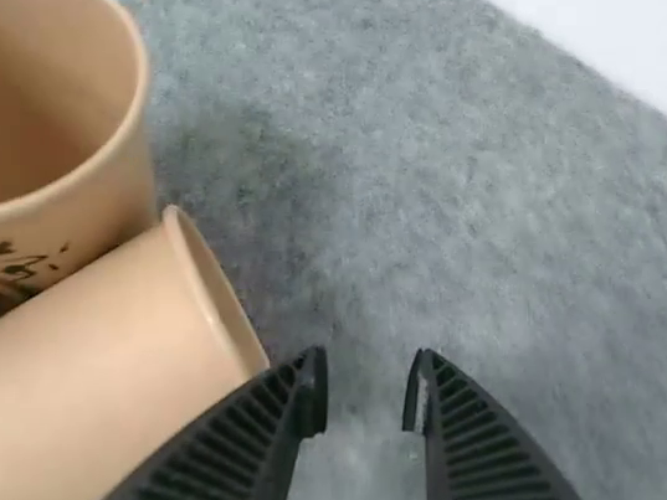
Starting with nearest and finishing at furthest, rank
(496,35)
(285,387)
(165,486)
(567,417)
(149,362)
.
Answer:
(165,486) < (285,387) < (149,362) < (567,417) < (496,35)

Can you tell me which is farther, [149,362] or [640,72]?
[640,72]

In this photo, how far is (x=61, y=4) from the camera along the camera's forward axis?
16.6 cm

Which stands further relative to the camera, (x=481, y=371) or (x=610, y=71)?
(x=610, y=71)

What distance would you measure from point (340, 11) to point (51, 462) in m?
0.219

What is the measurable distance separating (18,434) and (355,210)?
0.131m

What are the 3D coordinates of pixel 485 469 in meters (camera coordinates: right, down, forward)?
(0.025, 0.036, 0.090)

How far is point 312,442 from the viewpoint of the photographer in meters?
0.181

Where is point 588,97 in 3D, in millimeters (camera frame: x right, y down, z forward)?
(118, -71, 256)

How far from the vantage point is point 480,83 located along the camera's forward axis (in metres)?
0.256

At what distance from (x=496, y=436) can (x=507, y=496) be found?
0.044 feet

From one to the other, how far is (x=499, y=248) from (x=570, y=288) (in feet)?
0.099

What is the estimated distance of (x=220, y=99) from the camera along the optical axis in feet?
0.776

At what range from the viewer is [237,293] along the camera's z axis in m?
0.198

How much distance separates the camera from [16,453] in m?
0.136

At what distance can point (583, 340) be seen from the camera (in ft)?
0.651

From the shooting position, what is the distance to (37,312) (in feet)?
0.494

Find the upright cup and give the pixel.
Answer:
[35,128]
